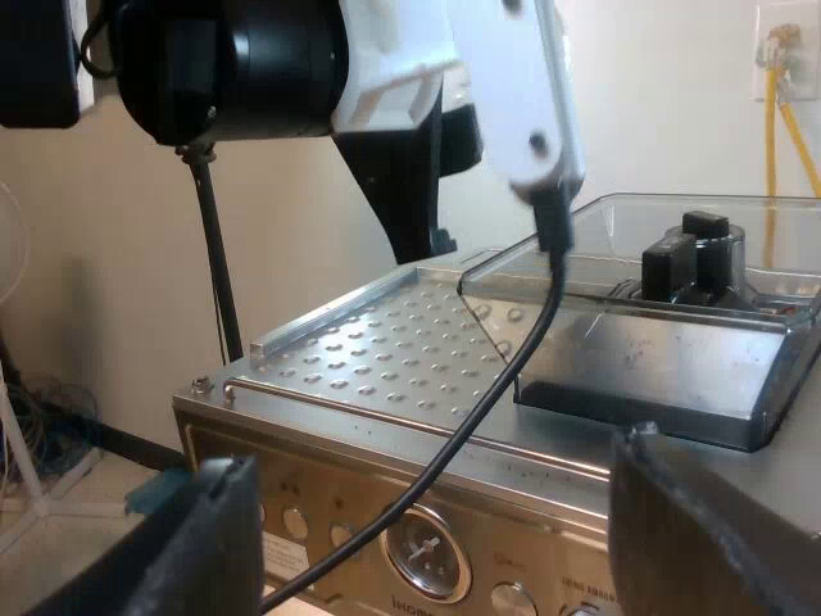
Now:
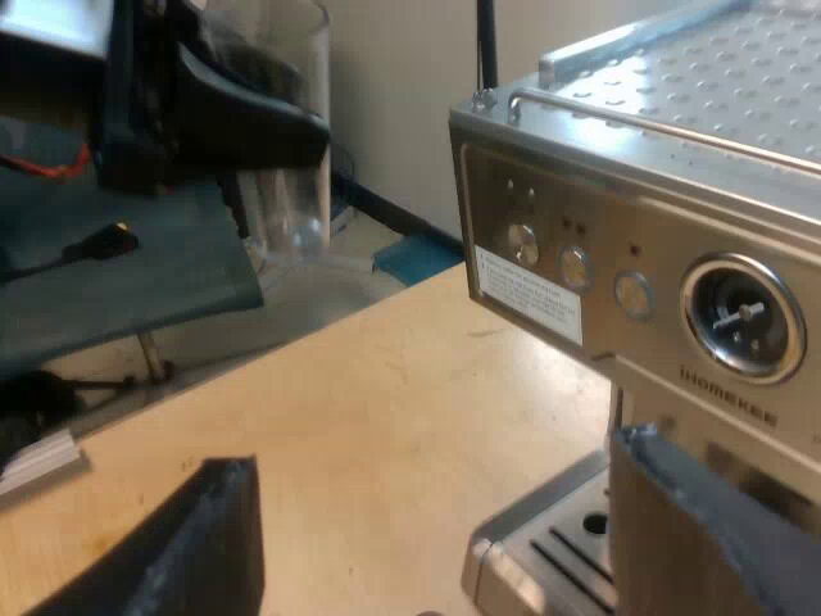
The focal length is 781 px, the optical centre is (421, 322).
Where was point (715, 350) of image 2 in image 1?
[413, 580]
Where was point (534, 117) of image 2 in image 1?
[246, 399]
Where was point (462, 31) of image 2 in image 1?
[199, 271]
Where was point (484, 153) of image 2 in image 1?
[206, 431]
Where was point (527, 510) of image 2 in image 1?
out of view
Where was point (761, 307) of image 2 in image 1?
[437, 540]
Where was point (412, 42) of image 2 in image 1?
[150, 283]
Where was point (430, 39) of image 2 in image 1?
[168, 279]
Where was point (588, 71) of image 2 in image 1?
[291, 349]
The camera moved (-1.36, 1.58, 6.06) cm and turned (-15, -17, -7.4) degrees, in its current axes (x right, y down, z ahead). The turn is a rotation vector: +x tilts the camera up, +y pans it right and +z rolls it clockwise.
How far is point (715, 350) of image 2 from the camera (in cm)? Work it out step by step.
Match in image 1: (413, 580)
Lens distortion: small
With the camera's turn undone = (413, 580) rotated by (15, 17, 7.4) degrees = (626, 383)
Disparity in x = 626 − 715 = -89 px
Pixels from centre = 626 − 421 = 205 px
Depth = (focal length × move right − pixels from centre × move ahead) / disparity = (781 × (-1.36) − 205 × 6.06) / (-89) = (-1062.16 − 1242.3) / (-89) = -2304.46 / (-89) = 25.9 cm
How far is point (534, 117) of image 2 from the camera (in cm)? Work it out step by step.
Match in image 1: (246, 399)
Lens distortion: small
With the camera's turn undone = (246, 399) rotated by (15, 17, 7.4) degrees = (486, 185)
Disparity in y = 185 − 117 = 68 px
Pixels from centre = 185 − 322 = -137 px
Depth = (focal length × move down − pixels from centre × move ahead) / disparity = (781 × 1.58 − (-137) × 6.06) / 68 = (1233.98 − (-830.22)) / 68 = 2064.2 / 68 = 30.4 cm
